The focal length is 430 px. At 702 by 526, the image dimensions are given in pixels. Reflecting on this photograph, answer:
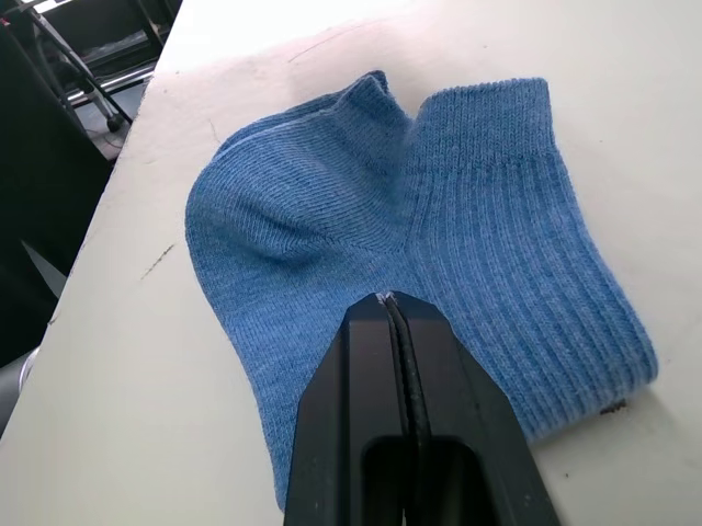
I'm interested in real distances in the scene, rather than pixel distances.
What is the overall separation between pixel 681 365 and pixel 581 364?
2.2 centimetres

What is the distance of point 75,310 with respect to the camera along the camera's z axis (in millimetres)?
153

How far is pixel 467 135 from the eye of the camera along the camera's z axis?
12.1 centimetres

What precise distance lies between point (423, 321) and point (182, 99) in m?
0.232

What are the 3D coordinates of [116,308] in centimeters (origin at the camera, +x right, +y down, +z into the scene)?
(-8.0, 1.6, 14.6)

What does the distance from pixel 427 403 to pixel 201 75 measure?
0.896 ft

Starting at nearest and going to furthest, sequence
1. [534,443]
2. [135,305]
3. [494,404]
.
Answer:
1. [494,404]
2. [534,443]
3. [135,305]

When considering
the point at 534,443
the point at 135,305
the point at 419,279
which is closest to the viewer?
the point at 534,443

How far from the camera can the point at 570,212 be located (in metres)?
0.106

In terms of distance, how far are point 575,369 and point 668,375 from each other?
21 mm

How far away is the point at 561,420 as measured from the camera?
3.31 inches

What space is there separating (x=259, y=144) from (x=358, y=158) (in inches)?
1.18

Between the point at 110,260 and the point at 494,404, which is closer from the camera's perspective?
the point at 494,404

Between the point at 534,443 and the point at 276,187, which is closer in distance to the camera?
the point at 534,443

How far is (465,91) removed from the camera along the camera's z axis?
0.405ft

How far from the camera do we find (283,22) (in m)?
0.300

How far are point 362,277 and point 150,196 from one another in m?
0.125

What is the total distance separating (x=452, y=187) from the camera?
0.390ft

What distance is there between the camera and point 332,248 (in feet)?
0.386

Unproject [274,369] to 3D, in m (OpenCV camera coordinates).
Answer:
(-0.017, 0.025, 0.099)

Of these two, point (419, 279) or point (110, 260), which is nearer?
point (419, 279)

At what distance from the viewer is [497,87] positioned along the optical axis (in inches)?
4.81

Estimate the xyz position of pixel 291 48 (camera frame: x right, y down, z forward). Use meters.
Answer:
(-0.036, -0.132, 0.263)
